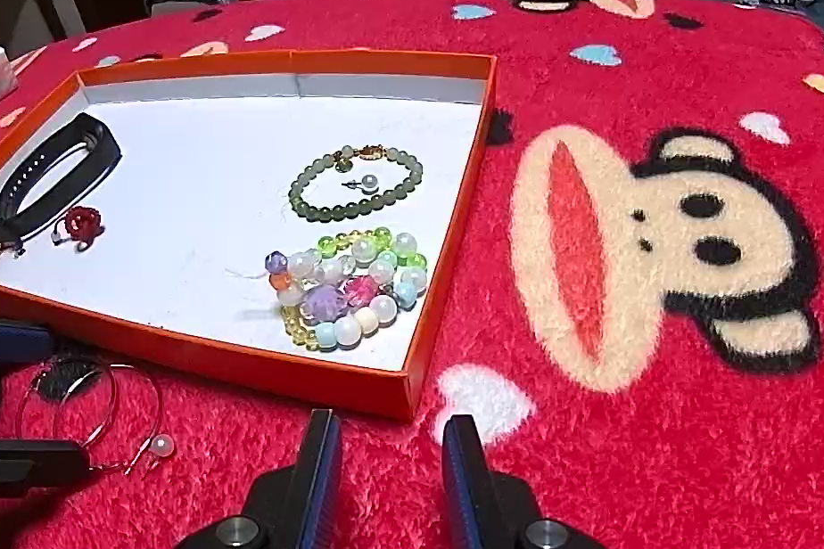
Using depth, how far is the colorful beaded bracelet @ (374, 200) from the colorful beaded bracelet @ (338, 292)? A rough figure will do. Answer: 0.05 meters
